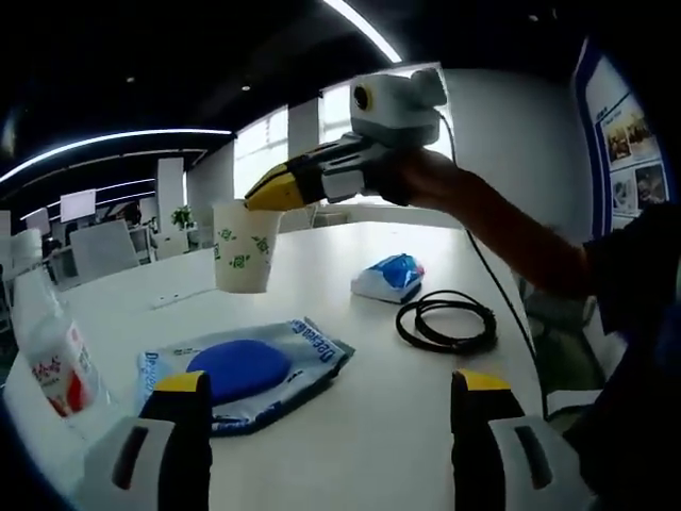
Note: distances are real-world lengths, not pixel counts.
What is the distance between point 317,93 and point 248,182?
2234 mm

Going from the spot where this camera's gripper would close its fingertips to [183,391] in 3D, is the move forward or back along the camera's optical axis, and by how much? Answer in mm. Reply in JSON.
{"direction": "back", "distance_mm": 57}

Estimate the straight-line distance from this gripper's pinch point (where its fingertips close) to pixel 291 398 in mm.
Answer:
72

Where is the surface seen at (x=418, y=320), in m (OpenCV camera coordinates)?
(0.105, 0.065, 0.271)

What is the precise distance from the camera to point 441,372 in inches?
7.61

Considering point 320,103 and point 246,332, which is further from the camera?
point 320,103

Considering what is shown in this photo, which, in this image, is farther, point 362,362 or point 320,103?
point 320,103

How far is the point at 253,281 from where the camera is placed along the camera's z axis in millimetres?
195

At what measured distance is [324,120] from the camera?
269.7cm

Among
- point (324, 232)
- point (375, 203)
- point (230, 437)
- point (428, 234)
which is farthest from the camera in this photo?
point (375, 203)

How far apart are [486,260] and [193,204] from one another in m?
6.698

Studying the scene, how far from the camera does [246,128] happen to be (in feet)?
12.097

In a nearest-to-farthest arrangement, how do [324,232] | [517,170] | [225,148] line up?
[324,232]
[517,170]
[225,148]

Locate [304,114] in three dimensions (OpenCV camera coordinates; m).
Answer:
(-0.473, -2.340, 2.777)

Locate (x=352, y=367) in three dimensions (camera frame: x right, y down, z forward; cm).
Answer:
(1.6, 9.8, 21.3)

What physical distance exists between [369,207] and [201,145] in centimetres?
468.5

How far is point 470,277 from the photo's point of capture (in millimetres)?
456

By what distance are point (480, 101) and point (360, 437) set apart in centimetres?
260.8

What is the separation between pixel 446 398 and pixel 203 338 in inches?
10.25

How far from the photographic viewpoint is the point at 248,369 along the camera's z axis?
18.5 centimetres

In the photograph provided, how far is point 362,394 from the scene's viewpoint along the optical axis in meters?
0.178

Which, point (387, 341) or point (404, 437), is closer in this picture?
point (404, 437)

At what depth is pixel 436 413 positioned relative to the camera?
0.476ft

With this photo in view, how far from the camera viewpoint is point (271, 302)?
37.2cm

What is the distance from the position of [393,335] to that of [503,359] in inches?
5.68

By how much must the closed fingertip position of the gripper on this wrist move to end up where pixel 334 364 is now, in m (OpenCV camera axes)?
(0.001, 0.036, 0.070)

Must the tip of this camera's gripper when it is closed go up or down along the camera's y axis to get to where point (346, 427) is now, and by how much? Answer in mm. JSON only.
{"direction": "down", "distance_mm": 70}
